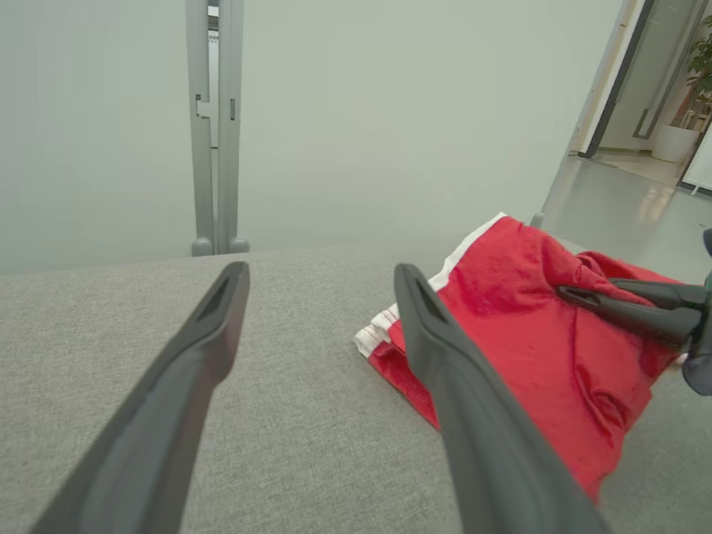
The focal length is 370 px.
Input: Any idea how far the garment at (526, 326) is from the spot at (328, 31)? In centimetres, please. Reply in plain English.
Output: roughly 58.1 cm
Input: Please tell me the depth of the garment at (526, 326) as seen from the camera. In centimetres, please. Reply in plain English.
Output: Somewhere near 28.0 cm.
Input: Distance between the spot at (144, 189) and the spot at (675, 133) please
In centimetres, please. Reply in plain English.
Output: Close to 494.4 cm.
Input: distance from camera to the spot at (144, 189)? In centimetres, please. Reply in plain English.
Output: About 58.7 cm.
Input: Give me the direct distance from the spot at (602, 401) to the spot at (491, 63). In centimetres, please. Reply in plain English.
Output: Best guess: 78.4 cm.
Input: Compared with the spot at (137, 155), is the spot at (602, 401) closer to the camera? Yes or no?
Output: Yes
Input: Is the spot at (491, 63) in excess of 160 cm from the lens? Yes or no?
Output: No
